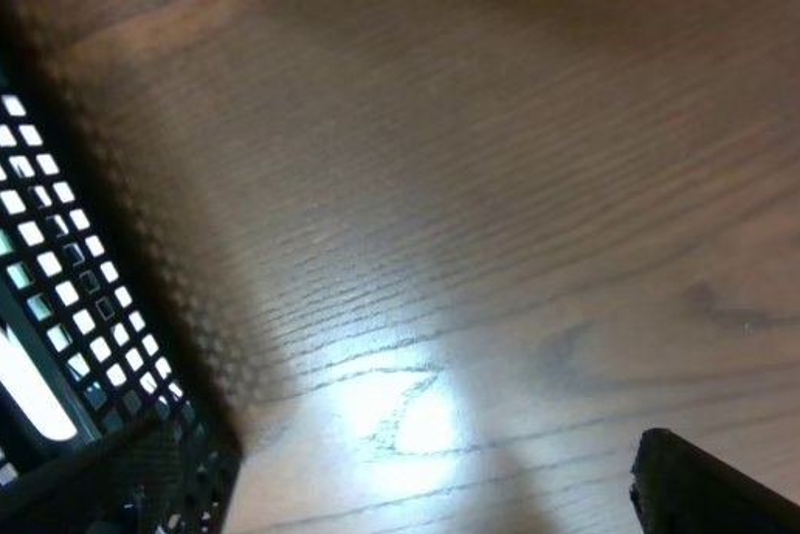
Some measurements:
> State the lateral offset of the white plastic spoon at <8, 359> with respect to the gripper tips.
left by 0.194 m
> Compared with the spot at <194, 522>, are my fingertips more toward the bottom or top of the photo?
top
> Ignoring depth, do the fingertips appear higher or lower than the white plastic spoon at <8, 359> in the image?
lower
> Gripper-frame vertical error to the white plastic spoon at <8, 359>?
down by 0.067 m
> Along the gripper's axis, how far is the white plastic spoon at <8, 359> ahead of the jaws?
about 0.132 m
